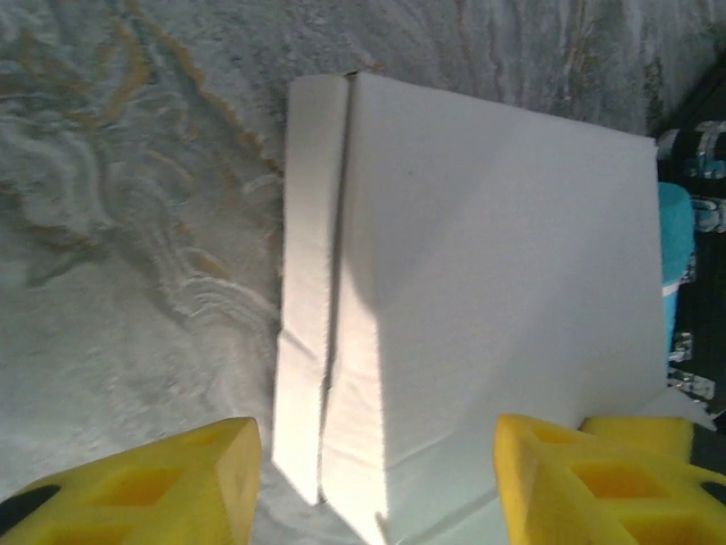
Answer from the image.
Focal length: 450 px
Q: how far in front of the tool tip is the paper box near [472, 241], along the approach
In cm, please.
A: 5.5
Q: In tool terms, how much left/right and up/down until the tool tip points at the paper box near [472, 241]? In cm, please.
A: right: 2.9, up: 2.3
